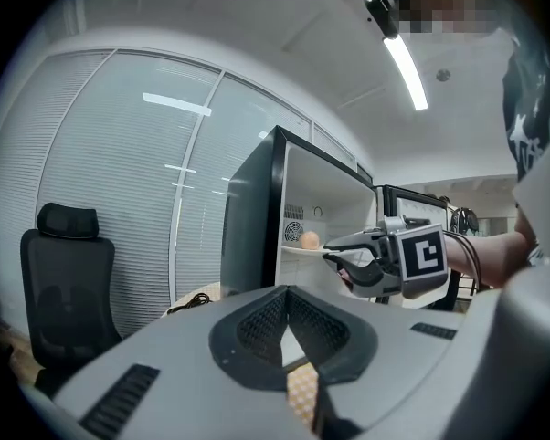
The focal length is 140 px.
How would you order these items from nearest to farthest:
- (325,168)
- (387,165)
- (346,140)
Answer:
(325,168)
(346,140)
(387,165)

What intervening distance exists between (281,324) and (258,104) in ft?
4.92

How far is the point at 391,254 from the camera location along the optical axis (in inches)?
5.46

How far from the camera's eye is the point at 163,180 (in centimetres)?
69.2

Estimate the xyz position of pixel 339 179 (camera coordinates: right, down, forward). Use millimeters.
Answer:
(164, -105, 323)

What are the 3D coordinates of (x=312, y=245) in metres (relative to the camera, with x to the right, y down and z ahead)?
(0.078, 0.054, 0.284)

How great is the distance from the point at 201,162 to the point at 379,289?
1035 millimetres

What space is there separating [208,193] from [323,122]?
5.748 feet

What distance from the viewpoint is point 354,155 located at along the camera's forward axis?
78.41 inches

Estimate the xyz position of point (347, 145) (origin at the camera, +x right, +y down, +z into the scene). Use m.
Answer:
(1.174, -1.226, 1.920)

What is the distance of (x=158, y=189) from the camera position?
679mm

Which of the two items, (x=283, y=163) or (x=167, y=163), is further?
(x=167, y=163)

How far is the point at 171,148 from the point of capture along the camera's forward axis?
2.322 feet

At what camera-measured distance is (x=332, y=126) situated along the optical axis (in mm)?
1691

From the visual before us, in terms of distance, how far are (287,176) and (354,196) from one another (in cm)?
26.8

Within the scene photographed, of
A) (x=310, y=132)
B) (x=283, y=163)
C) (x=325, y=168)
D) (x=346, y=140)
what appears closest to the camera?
(x=283, y=163)

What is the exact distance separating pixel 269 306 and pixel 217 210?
35.32 inches

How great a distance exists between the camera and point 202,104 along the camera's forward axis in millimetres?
791

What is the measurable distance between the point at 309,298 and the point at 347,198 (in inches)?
17.99

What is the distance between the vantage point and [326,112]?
5.364ft

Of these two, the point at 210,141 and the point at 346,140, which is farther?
the point at 346,140

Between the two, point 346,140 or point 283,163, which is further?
point 346,140

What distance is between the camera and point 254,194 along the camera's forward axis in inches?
9.20
